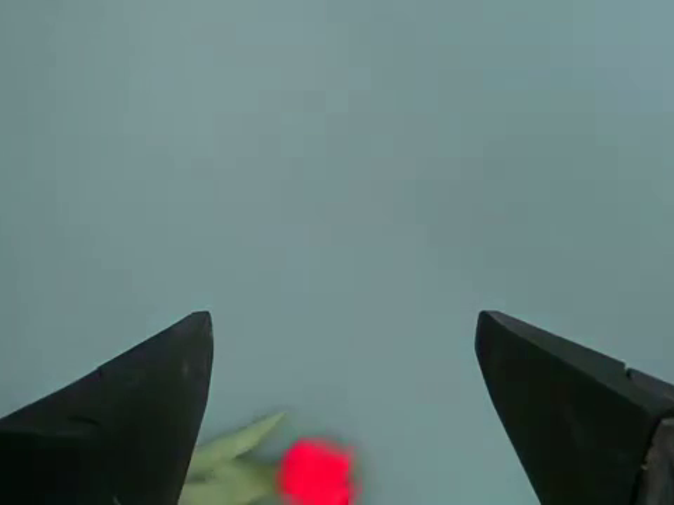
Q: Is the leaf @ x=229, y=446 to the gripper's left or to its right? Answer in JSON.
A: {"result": "left"}
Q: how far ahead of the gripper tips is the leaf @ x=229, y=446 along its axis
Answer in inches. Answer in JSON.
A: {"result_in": 5.8}
